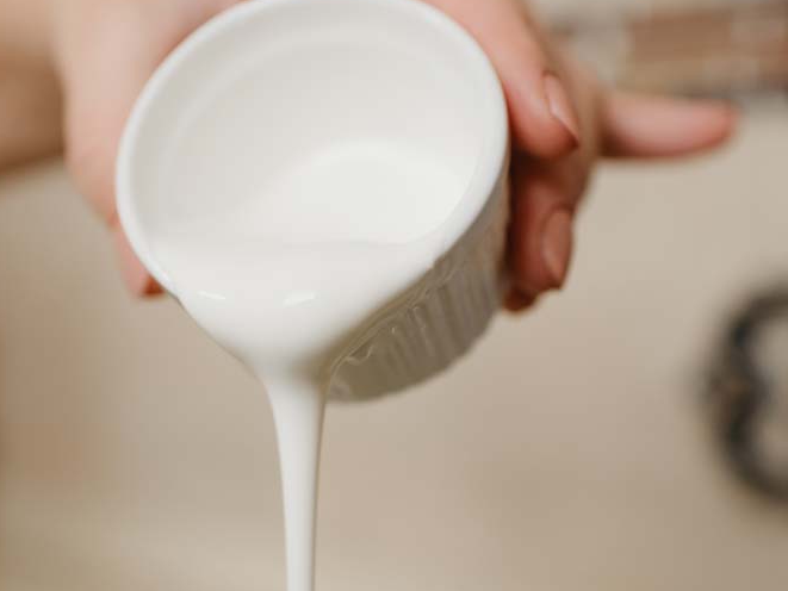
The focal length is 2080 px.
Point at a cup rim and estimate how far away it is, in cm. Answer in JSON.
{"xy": [273, 4], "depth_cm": 37.9}
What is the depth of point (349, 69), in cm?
38.7
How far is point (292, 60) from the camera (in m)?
0.39
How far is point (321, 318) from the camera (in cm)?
36.6
